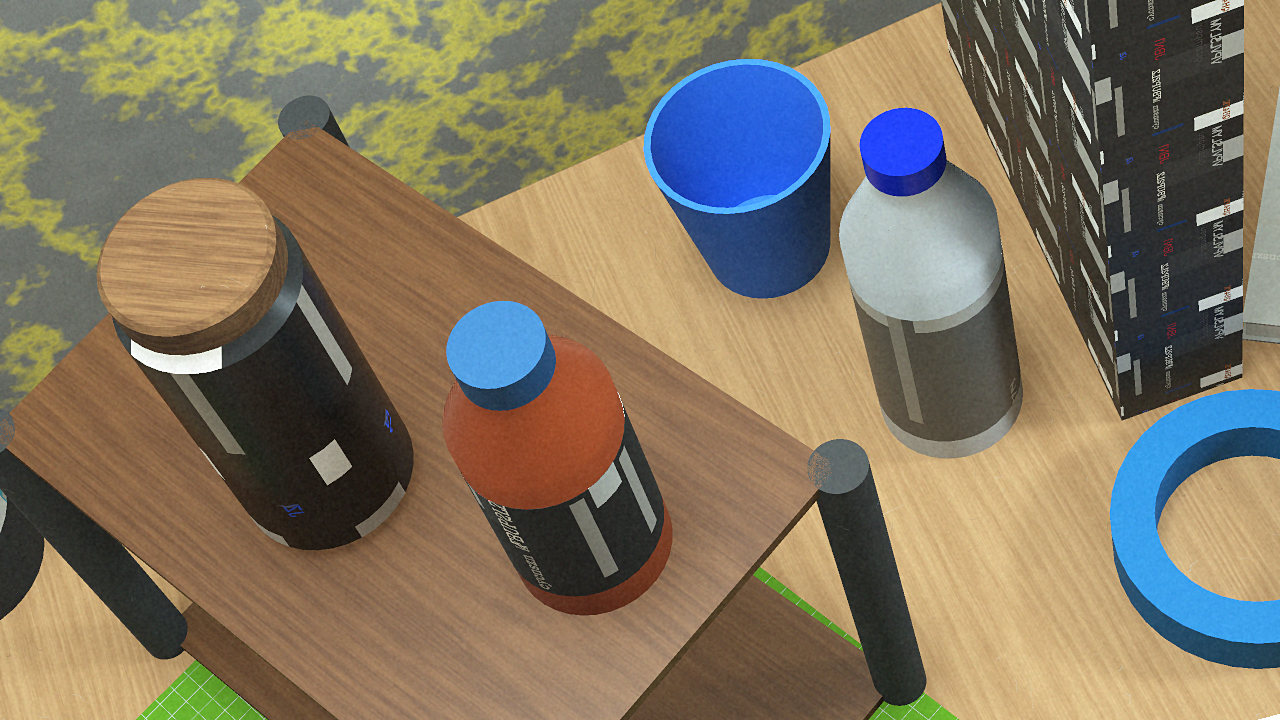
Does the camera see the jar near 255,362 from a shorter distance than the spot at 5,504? yep
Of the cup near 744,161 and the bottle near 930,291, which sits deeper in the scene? cup
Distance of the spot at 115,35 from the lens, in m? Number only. 1.256
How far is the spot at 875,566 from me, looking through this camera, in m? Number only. 0.865
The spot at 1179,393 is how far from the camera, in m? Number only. 1.007
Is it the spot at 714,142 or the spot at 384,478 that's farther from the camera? spot at 714,142
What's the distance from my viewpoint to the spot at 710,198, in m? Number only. 1.087
